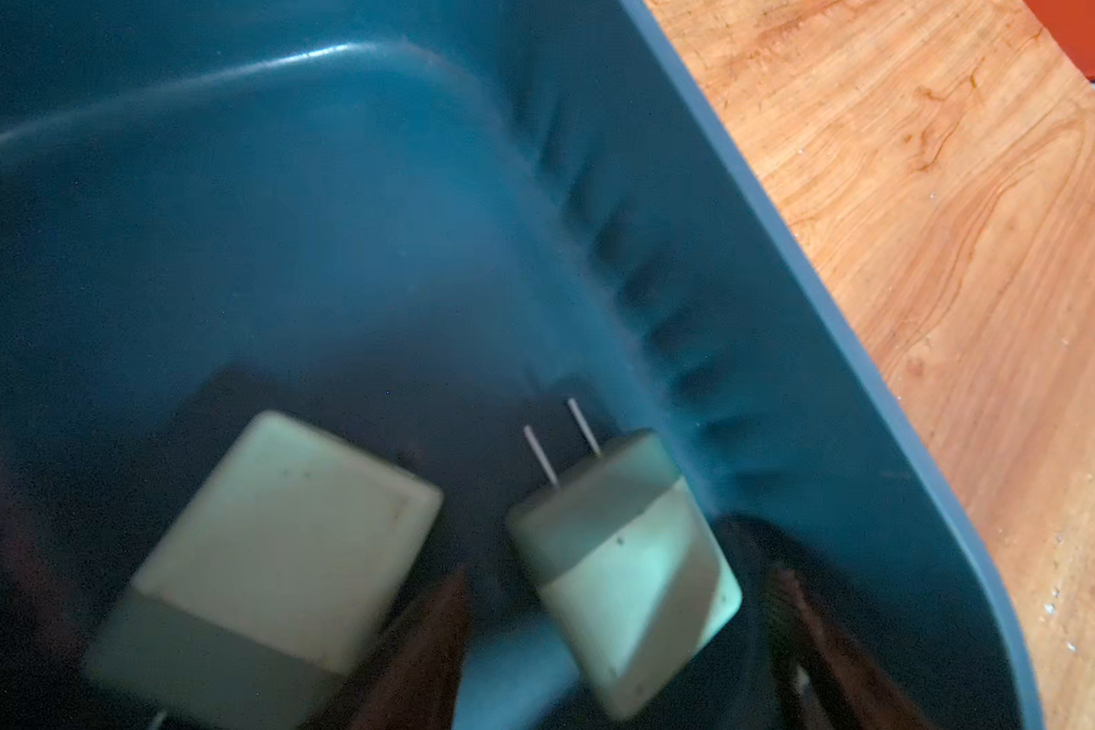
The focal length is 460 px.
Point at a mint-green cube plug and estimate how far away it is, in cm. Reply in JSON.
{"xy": [631, 560], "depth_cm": 10.2}
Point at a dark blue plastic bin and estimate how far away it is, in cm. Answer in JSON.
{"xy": [588, 183], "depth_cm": 13.7}
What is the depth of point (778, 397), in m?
0.115
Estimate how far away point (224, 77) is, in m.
0.122
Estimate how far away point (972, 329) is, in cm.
19.9
